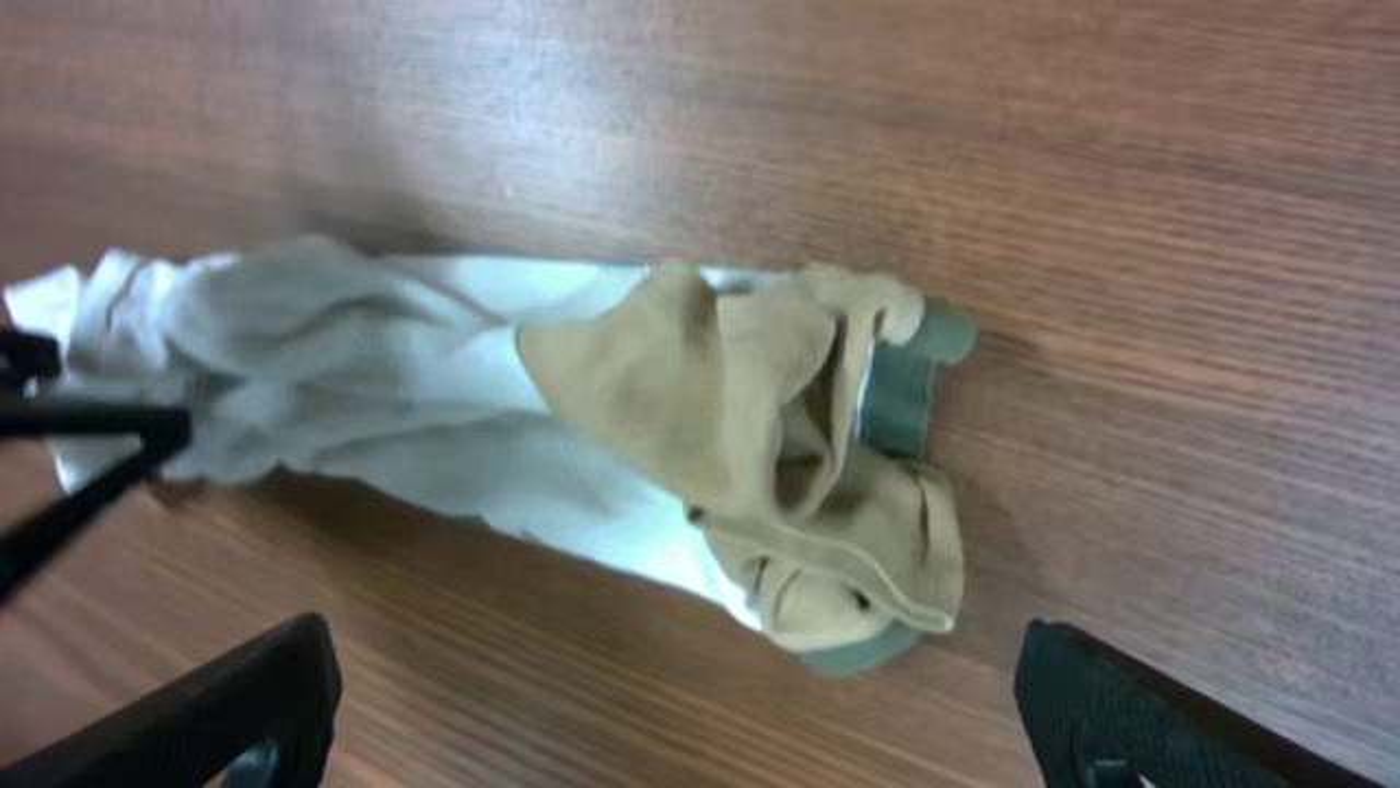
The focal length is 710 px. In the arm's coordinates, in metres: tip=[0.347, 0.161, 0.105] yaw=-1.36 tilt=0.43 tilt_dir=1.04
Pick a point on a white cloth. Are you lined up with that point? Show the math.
White cloth: at (333, 353)
Going straight down, the gripper lands at: (796, 498)
Gap right in the picture ≈ -0.157 m
Gap up in the picture ≈ 0.026 m
Picture right, in the arm's axes = (cos(yaw), sin(yaw)) = (cos(-1.36), sin(-1.36)) = (0.209, -0.978)
Picture up, in the arm's axes = (-sin(yaw), cos(yaw)) = (0.978, 0.209)
Move = gap right × picture right + gap up × picture up = -0.157 × (0.209, -0.978) + 0.026 × (0.978, 0.209) = (-0.007, 0.159) m
Target = tip + move = (0.347, 0.161) + (-0.007, 0.159) = (0.340, 0.320) m
Length of the move = √((-0.007)² + 0.159²) = 0.159 m
Lined up (within 0.02 m)? 0.159 ≥ 0.02, so no
